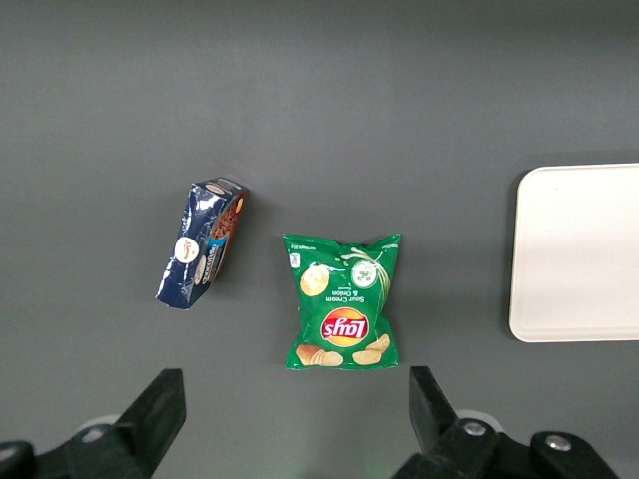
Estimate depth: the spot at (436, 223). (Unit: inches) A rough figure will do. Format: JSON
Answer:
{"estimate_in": 22}
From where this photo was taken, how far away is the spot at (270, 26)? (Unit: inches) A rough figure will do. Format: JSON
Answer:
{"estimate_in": 20}
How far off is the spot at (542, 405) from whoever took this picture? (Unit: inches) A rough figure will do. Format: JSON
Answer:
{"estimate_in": 24}
